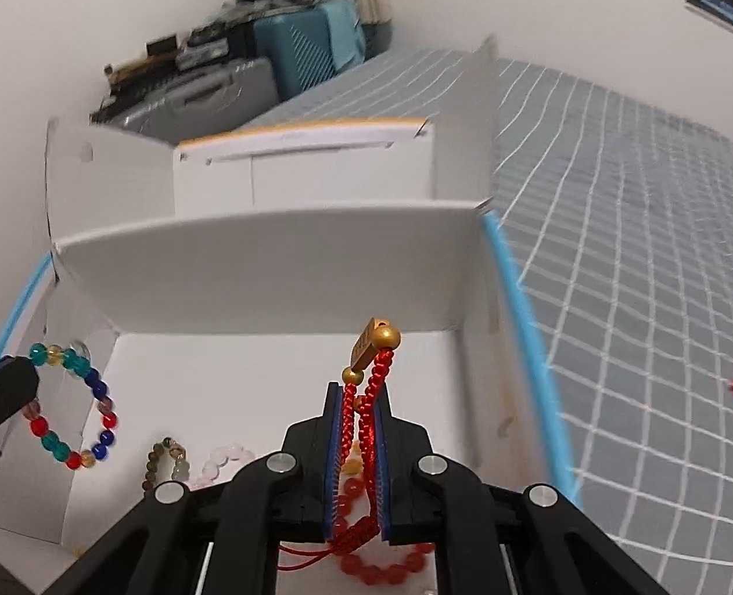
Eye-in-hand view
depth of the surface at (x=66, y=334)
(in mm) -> 223 mm
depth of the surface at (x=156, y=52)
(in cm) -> 61.4 cm
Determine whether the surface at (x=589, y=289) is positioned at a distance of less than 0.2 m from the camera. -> No
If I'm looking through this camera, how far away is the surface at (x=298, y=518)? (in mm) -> 64 mm
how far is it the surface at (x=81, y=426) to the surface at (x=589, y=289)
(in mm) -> 499 mm
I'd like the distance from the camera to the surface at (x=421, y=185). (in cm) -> 40.9 cm
